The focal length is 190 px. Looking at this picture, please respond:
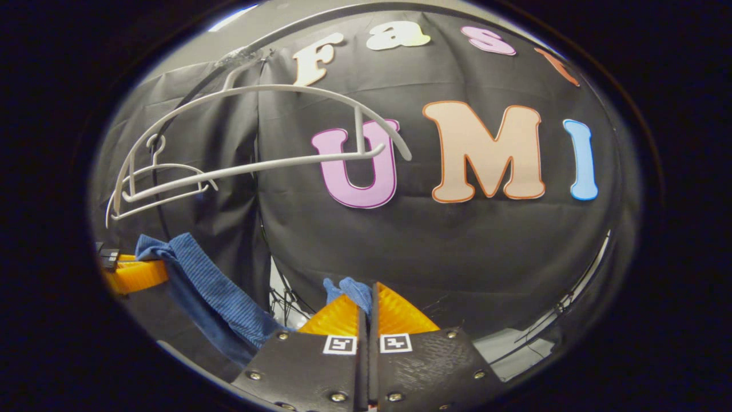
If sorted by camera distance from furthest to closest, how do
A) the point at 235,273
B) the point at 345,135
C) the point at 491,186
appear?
the point at 235,273 → the point at 345,135 → the point at 491,186

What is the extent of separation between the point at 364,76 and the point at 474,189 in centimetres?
51.0

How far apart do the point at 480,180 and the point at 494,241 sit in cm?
20.6

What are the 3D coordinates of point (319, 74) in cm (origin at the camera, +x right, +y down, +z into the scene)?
(-17.9, -57.5, 48.7)

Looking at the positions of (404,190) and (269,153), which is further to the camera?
(269,153)

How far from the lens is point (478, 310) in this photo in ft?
1.639

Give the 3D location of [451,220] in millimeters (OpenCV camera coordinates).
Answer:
(231, 33, 470)

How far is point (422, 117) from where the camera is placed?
417mm

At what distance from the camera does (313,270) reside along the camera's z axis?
724mm

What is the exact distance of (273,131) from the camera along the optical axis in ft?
2.077

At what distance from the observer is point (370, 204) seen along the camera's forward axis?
1.807ft

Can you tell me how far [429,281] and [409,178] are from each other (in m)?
0.379

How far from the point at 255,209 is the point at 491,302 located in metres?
1.078

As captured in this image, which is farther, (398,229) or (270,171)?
(270,171)

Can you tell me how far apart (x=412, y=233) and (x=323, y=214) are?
31.0 cm

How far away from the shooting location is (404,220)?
52.3cm

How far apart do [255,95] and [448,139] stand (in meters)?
0.913

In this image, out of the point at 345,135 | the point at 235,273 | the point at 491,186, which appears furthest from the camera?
the point at 235,273

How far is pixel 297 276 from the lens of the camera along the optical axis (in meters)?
0.783

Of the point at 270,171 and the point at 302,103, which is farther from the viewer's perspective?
the point at 270,171

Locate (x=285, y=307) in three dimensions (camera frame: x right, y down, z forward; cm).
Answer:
(-49.9, 67.1, 88.4)

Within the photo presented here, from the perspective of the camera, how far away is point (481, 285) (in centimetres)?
47.4

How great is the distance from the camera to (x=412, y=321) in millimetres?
81
